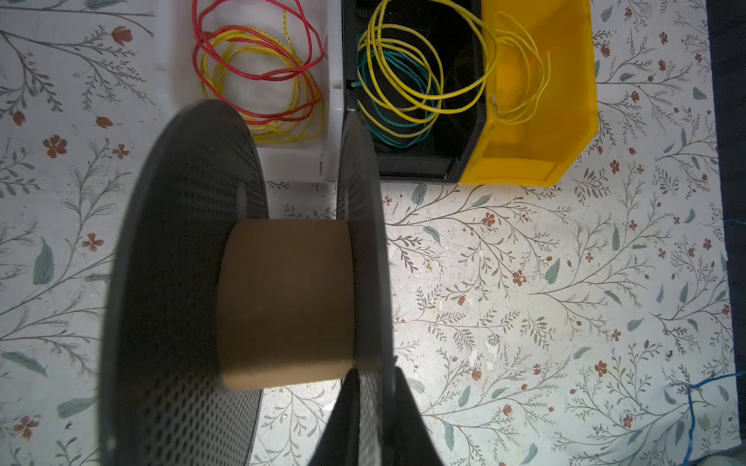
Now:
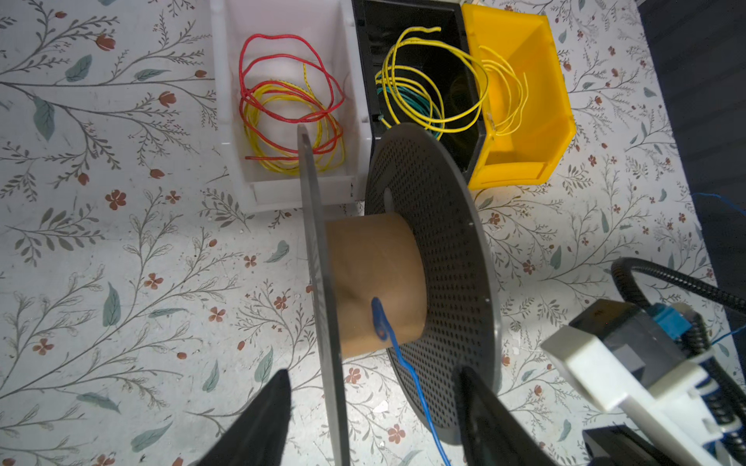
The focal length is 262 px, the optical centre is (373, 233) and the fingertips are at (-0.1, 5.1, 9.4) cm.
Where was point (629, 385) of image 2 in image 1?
out of view
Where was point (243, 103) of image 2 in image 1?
[199, 49]
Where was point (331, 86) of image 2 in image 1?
[310, 40]
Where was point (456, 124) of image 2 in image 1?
[452, 103]
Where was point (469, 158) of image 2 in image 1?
[464, 146]
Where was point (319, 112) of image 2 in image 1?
[289, 70]
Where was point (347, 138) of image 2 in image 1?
[325, 105]
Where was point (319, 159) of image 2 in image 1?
[291, 127]
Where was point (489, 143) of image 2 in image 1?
[489, 132]
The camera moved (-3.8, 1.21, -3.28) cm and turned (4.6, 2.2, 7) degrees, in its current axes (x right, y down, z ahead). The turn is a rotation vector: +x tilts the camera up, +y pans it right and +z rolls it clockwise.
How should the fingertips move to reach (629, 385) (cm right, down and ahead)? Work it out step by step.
Match in image 1: out of view, so can't triangulate
Depth ≈ 12.1 cm
Right of the camera ≈ 11.9 cm
Down from the camera ≈ 6.6 cm
From the fingertips = (right, down, depth) − fingertips = (11.9, 6.6, 12.1) − (-0.1, 5.1, 9.4) = (12.0, 1.5, 2.7) cm
Between the fingers? no
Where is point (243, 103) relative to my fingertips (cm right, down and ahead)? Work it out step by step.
Match in image 1: (199, 49)
Lens distortion: small
Corrected for the turn = (199, 49) rotated by (-4.6, -2.2, -7) degrees = (173, 96)
Shift in x = 173 − 243 = -70 px
Pixels from centre = 173 − 373 = -200 px
Depth = (focal length × move right − pixels from centre × move ahead) ÷ shift = (262 × (-3.8) − (-200) × (-3.28)) ÷ (-70) = (-995.6 − 656) ÷ (-70) = -1651.6 ÷ (-70) = 23.6 cm
Right of the camera ≈ -11.7 cm
Down from the camera ≈ -11.0 cm
From the fingertips = (right, down, depth) − fingertips = (-11.7, -11.0, 23.6) − (-0.1, 5.1, 9.4) = (-11.6, -16.1, 14.2) cm
Between the fingers? no
